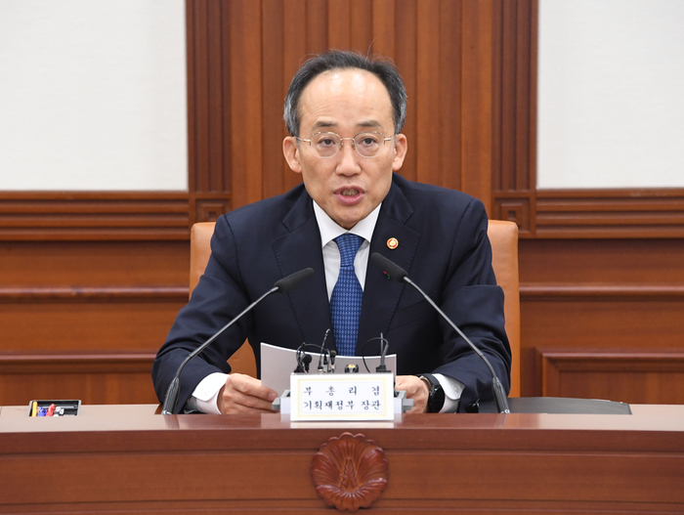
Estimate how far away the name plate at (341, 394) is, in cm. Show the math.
Opposite edges: (290, 398), (393, 396)
Real size across the line of sight: about 13.6 cm
Apparent size = sqrt((393 - 290)^2 + (398 - 396)^2) = 103 px
Focal length: about 4070 px
Distance = focal length * real size / apparent size = 4070 * 13.6 / 103 = 537.4 cm
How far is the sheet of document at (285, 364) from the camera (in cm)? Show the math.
Opposite edges: (260, 365), (394, 377)
Real size across the line of sight: about 18.4 cm
Apparent size = sqrt((394 - 260)^2 + (377 - 365)^2) = 135 px
Distance = focal length * real size / apparent size = 4070 * 18.4 / 135 = 554.7 cm
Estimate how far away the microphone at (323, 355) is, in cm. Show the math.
Opposite edges: (326, 329), (323, 373)
Real size across the line of sight: about 6.0 cm
Apparent size = sqrt((326 - 323)^2 + (373 - 329)^2) = 44 px
Distance = focal length * real size / apparent size = 4070 * 6.0 / 44 = 555.0 cm
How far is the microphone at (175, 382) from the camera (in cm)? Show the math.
Opposite edges: (307, 267), (162, 414)
Real size across the line of sight: about 28.2 cm
Apparent size = sqrt((307 - 162)^2 + (414 - 267)^2) = 206 px
Distance = focal length * real size / apparent size = 4070 * 28.2 / 206 = 557.2 cm
